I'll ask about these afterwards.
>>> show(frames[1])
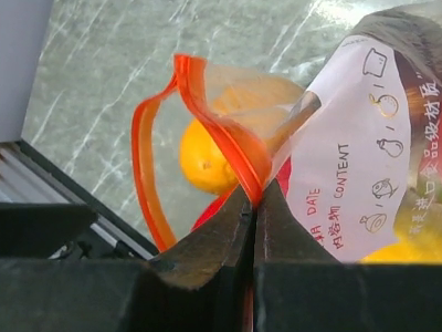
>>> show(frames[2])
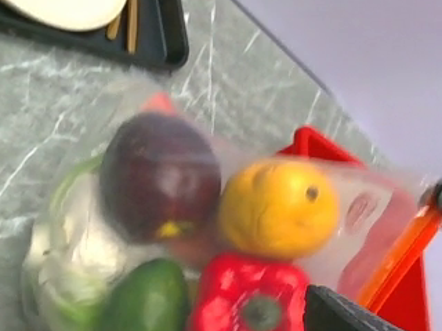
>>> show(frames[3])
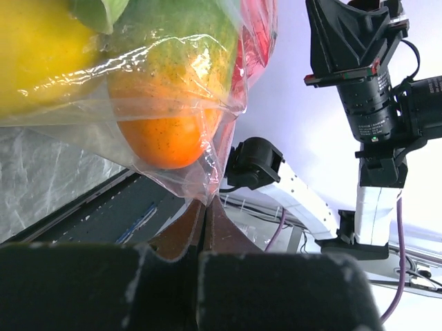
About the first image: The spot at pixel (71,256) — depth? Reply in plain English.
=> Around 575 mm.
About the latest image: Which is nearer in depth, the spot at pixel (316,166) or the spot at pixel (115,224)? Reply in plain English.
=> The spot at pixel (115,224) is in front.
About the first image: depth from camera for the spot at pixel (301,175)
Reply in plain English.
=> Its depth is about 150 mm.
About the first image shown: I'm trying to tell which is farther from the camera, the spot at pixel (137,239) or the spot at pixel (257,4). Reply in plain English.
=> The spot at pixel (137,239), it's more distant.
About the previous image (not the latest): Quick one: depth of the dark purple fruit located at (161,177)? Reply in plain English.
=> The camera is 316 mm from the dark purple fruit located at (161,177).
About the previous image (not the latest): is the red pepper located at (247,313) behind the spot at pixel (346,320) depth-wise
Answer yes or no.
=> Yes.
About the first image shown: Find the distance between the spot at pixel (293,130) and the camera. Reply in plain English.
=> Close to 146 mm.
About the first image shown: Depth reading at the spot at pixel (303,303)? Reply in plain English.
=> Around 32 mm.
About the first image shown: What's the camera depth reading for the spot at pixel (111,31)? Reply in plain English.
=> Depth: 548 mm.
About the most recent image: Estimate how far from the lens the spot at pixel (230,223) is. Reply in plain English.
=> About 99 mm from the camera.
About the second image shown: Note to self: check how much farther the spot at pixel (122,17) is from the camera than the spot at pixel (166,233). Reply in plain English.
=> The gap is 283 mm.
